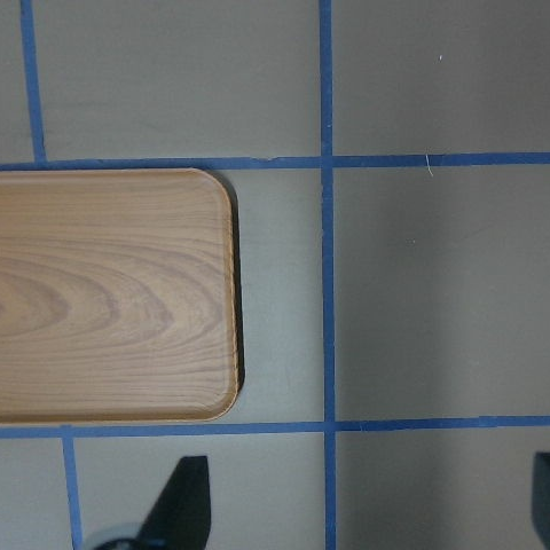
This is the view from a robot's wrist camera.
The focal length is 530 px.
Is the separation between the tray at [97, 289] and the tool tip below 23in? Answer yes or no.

yes

